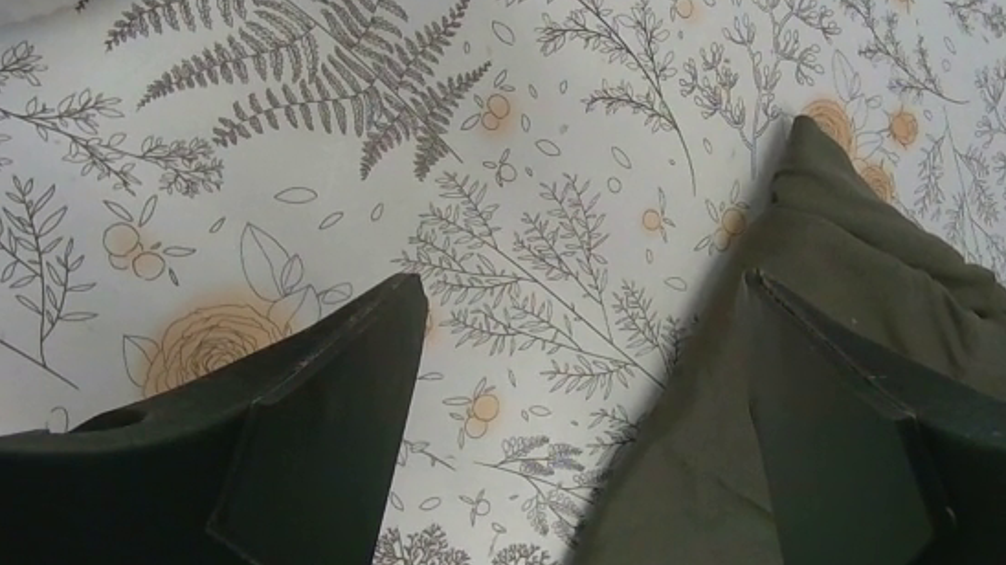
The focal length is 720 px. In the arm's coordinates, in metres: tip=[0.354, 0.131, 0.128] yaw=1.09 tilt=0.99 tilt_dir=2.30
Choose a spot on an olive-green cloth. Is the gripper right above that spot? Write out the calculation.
Olive-green cloth: at (678, 551)
Where the gripper would land: (427, 259)
Offset right in the picture ≈ 0.097 m
Offset up in the picture ≈ -0.116 m
Picture right, in the arm's axes = (cos(yaw), sin(yaw)) = (cos(1.09), sin(1.09)) = (0.462, 0.887)
Picture up, in the arm's axes = (-sin(yaw), cos(yaw)) = (-0.887, 0.462)
Move = offset right * picture right + offset up * picture up = 0.097 * (0.462, 0.887) + (-0.116) * (-0.887, 0.462) = (0.148, 0.032) m
New position = tip + move = (0.354, 0.131) + (0.148, 0.032) = (0.502, 0.163) m
Length of the move = sqrt(0.148^2 + 0.032^2) = 0.151 m
Lined up (within 0.02 m)? 0.151 >= 0.02, so no
